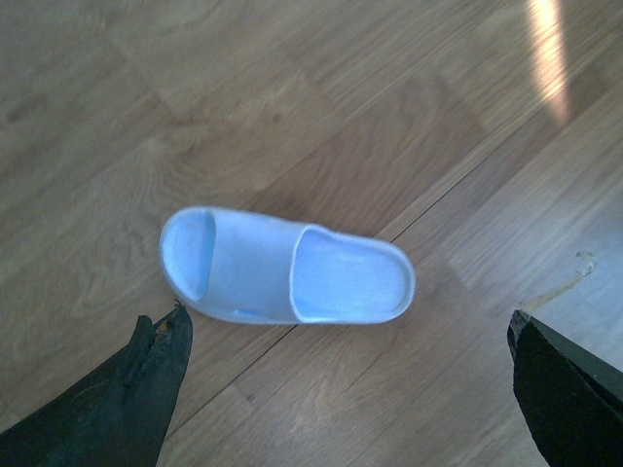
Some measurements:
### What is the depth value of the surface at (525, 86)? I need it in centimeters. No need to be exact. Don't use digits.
Forty-seven centimetres.

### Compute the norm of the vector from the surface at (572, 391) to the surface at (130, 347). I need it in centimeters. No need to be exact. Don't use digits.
Nine centimetres.

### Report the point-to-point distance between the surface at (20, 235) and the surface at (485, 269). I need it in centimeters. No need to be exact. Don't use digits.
Forty-nine centimetres.

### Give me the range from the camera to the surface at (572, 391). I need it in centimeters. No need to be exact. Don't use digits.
Eight centimetres.

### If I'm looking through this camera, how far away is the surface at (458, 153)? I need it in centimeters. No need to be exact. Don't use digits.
Forty-five centimetres.

